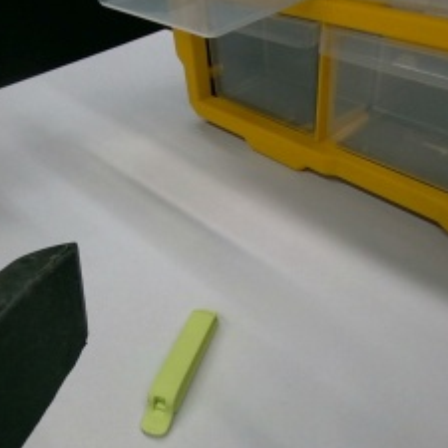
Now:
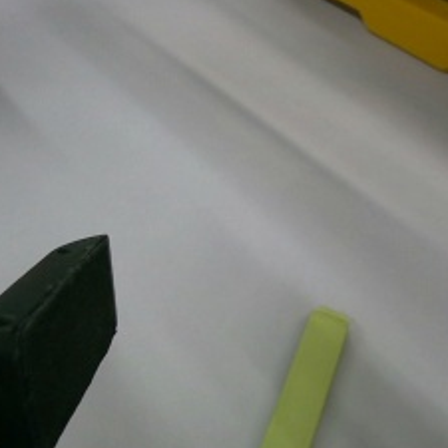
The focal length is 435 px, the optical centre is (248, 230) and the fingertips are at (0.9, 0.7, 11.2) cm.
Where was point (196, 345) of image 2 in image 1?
[122, 339]
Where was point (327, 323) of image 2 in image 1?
[201, 315]
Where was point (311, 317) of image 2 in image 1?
[193, 313]
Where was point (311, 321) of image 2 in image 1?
[192, 315]
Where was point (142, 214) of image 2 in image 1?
[93, 266]
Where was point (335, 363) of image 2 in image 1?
[204, 334]
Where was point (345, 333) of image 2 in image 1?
[213, 320]
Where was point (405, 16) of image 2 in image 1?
[269, 139]
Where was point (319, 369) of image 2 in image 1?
[194, 338]
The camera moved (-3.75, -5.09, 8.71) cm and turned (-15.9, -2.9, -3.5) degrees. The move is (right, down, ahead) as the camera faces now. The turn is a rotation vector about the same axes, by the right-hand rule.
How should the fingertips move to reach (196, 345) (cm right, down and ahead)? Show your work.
In image 1: (122, 339)
Lens distortion: small
With the camera's turn undone = (122, 339) rotated by (15.9, 2.9, 3.5) degrees = (146, 209)
Disparity in y = 209 - 345 = -136 px
Pixels from centre = 209 - 230 = -21 px
Depth = (focal length × move down - pixels from centre × move ahead) / disparity = (435 × (-5.09) - (-21) × 8.71) / (-136) = (-2214.15 - (-182.91)) / (-136) = -2031.24 / (-136) = 14.9 cm
Right of the camera = (x - centre x) × depth / focal length = (196 - 248) × 14.9 / 435 = -1.8 cm
Down from the camera = (y - centre y) × depth / focal length = (345 - 230) × 14.9 / 435 = 3.9 cm
Offset = (right, down, depth) - fingertips = (-1.8, 3.9, 14.9) - (0.9, 0.7, 11.2) = (-2.7, 3.2, 3.7) cm
Between the fingers? no
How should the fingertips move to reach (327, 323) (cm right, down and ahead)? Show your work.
In image 1: (201, 315)
Lens distortion: small
With the camera's turn undone = (201, 315) rotated by (15.9, 2.9, 3.5) degrees = (222, 191)
Disparity in y = 191 - 323 = -132 px
Pixels from centre = 191 - 230 = -39 px
Depth = (focal length × move down - pixels from centre × move ahead) / disparity = (435 × (-5.09) - (-39) × 8.71) / (-132) = (-2214.15 - (-339.69)) / (-132) = -1874.46 / (-132) = 14.2 cm
Right of the camera = (x - centre x) × depth / focal length = (327 - 248) × 14.2 / 435 = 2.6 cm
Down from the camera = (y - centre y) × depth / focal length = (323 - 230) × 14.2 / 435 = 3.0 cm
Offset = (right, down, depth) - fingertips = (2.6, 3.0, 14.2) - (0.9, 0.7, 11.2) = (1.7, 2.3, 3.0) cm
Between the fingers? no
